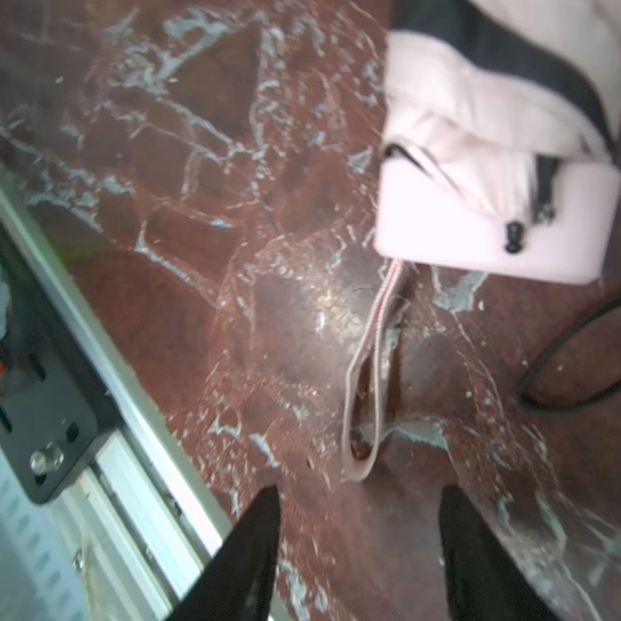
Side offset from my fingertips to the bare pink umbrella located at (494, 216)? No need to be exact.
Taken left-right from the claw, the bare pink umbrella located at (494, 216) is located 0.03 meters right.
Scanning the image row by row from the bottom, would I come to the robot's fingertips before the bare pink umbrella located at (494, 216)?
Yes.
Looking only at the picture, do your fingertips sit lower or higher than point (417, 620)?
In the picture, the fingertips appear higher than point (417, 620).
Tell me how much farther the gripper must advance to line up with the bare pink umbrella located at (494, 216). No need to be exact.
The approach-axis offset between the TCP and the bare pink umbrella located at (494, 216) is 0.01 meters.
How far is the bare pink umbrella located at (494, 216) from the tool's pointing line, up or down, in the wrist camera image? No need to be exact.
The up/down move of the end effector in its own frame that lines it up with the bare pink umbrella located at (494, 216) is 0.07 meters up.
